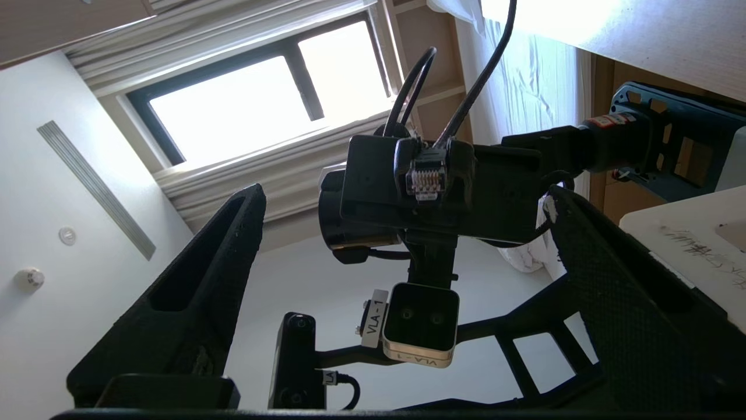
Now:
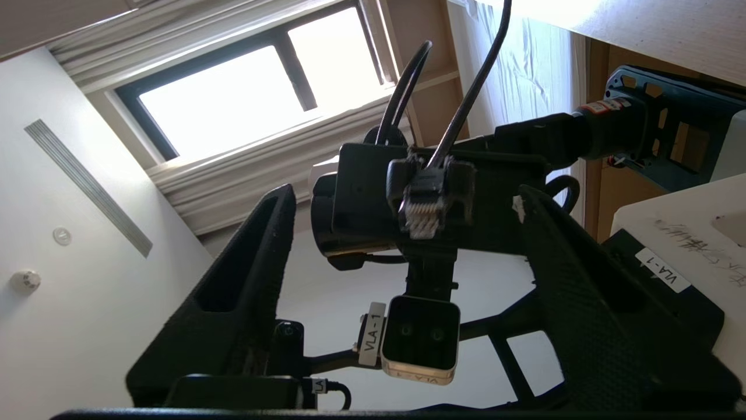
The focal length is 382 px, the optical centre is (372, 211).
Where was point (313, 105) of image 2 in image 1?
[321, 115]
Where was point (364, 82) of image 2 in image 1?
[372, 94]
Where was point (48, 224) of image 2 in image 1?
[54, 223]
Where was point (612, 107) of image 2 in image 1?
[618, 121]
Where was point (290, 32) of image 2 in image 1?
[300, 44]
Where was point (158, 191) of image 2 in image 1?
[164, 195]
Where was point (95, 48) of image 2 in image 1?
[110, 53]
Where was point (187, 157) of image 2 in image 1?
[193, 162]
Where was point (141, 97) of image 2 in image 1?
[151, 102]
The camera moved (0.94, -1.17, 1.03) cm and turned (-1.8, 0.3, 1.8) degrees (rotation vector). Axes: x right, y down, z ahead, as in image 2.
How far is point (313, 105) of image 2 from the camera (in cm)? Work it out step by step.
Same point in image 1: (321, 115)
Lens distortion: small
Corrected for the turn = (321, 115) rotated by (1.8, -0.3, -1.8) degrees = (315, 104)
Parallax in x = 315 - 313 = 2 px, too small to triangulate
Depth ~ 258.8 cm
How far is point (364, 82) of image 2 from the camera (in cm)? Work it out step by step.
Same point in image 1: (372, 94)
Lens distortion: small
Corrected for the turn = (372, 94) rotated by (1.8, -0.3, -1.8) degrees = (366, 81)
Parallax in x = 366 - 364 = 2 px, too small to triangulate
Depth ~ 255.5 cm
